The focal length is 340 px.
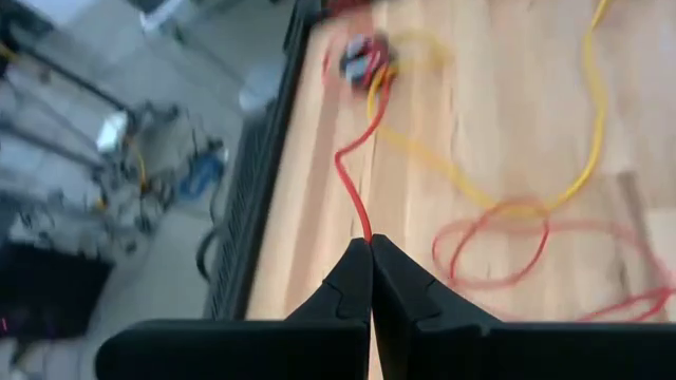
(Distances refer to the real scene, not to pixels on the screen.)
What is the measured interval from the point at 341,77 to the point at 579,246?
339 mm

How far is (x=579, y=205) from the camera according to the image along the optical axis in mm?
256

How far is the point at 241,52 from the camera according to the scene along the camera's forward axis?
2252mm

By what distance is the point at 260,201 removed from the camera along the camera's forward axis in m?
0.426

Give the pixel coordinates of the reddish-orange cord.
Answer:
(355, 190)

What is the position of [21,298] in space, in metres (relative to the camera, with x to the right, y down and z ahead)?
(-1.616, 0.532, 1.717)

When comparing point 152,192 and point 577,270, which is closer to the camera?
point 577,270

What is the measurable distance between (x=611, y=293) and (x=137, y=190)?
8.402 feet

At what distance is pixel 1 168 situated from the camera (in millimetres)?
2652

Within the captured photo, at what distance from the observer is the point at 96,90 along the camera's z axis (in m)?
2.425

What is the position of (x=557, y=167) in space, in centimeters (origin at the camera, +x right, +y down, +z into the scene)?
(17.5, -2.1, 27.5)

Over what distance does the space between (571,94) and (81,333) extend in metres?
2.482

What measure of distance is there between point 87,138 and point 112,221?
84.7 centimetres

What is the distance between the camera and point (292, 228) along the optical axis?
1.314 feet

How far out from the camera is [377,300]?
0.276 feet

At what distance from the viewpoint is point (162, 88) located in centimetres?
280.2

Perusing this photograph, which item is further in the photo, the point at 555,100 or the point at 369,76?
the point at 369,76

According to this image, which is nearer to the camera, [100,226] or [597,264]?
[597,264]
